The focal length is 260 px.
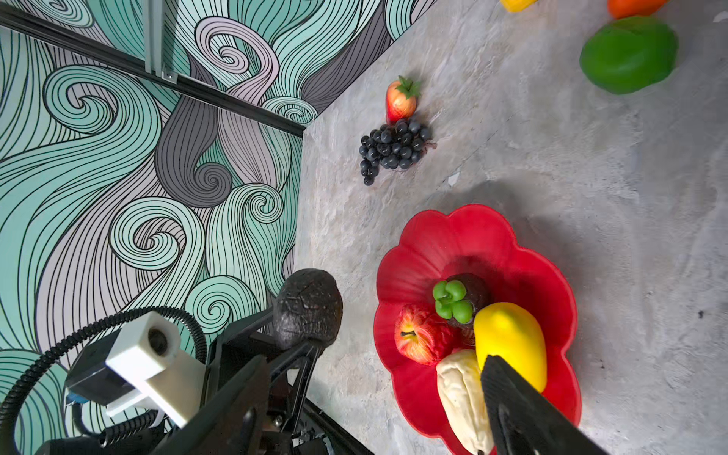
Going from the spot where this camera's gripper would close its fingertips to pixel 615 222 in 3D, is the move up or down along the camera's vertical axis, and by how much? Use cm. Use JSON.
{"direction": "up", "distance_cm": 5.2}

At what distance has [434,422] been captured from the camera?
0.953ft

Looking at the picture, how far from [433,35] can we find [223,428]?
525 mm

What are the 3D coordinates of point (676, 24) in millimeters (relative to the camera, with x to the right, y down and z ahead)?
(255, -159, 216)

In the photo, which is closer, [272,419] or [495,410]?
[495,410]

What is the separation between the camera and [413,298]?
0.38 meters

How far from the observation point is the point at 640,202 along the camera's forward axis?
0.711ft

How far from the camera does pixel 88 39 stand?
0.56 m

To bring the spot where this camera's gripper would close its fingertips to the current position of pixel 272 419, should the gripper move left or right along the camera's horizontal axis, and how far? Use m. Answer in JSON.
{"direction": "left", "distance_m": 0.080}

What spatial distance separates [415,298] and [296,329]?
220 mm

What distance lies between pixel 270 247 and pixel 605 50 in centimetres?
79.7

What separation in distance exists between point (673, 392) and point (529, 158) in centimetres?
21.8

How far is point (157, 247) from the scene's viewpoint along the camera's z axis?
2.023 feet

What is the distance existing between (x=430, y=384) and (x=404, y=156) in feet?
0.98

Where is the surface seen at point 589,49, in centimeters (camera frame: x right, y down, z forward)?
(19.1, -14.6, 22.7)

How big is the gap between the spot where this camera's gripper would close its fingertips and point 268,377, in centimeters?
3.9

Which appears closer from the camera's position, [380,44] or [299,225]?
[380,44]

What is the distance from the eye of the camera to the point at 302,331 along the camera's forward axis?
0.637 ft

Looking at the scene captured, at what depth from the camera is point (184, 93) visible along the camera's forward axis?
26.83 inches

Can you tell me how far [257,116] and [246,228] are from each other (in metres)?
0.33

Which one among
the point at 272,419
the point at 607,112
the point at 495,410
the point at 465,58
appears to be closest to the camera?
the point at 495,410

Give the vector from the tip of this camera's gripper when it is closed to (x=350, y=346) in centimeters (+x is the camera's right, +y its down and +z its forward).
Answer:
(-4.5, 17.4, 40.5)

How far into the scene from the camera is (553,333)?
220 mm

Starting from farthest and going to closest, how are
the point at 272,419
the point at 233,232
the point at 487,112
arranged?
the point at 233,232 → the point at 487,112 → the point at 272,419

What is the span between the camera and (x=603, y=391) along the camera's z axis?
0.718 feet

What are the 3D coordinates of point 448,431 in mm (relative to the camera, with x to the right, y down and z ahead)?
(80, 209, 275)

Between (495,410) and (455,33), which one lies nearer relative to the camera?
(495,410)
